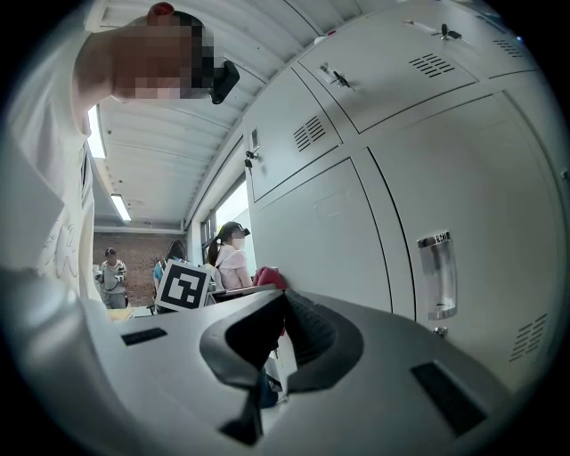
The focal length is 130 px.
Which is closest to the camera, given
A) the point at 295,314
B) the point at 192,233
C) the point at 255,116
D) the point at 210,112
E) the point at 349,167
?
the point at 295,314

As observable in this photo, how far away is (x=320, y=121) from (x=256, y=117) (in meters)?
0.319

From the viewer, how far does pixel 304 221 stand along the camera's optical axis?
249 mm

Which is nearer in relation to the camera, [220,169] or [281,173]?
[281,173]

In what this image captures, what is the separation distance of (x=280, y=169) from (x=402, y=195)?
0.248 metres

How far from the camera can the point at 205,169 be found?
6.524 feet

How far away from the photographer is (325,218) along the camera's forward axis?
0.219 metres

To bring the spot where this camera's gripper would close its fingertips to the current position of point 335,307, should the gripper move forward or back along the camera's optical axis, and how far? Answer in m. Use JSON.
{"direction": "back", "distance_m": 0.030}

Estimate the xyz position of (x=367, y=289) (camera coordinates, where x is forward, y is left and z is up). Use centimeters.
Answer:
(16.5, -11.8, -8.9)

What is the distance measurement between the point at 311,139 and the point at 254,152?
218 mm

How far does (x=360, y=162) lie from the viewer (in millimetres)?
179

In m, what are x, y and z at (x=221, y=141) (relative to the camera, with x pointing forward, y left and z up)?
(1.577, 0.879, 1.182)

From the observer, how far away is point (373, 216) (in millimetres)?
167

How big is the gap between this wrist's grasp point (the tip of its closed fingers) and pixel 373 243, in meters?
0.144

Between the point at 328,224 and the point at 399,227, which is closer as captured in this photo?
the point at 399,227

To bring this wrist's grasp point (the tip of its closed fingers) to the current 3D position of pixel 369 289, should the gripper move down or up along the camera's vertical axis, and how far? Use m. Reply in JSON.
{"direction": "down", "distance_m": 0.037}

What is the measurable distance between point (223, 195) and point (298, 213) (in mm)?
2487

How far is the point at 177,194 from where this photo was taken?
92.02 inches

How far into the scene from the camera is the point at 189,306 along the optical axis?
0.441 feet

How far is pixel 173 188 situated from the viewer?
6.956ft

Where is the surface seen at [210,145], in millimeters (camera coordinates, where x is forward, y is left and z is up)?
(1595, 1051, 1147)

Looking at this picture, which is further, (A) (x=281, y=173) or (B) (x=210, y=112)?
(B) (x=210, y=112)

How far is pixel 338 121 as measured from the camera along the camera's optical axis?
201 millimetres

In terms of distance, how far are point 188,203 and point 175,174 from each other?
1.091 metres

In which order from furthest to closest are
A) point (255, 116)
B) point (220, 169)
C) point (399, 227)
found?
point (220, 169) → point (255, 116) → point (399, 227)

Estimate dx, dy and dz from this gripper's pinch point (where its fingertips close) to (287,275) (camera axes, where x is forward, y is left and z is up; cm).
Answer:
(16.4, -1.2, -4.9)

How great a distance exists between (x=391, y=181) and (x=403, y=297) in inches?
6.09
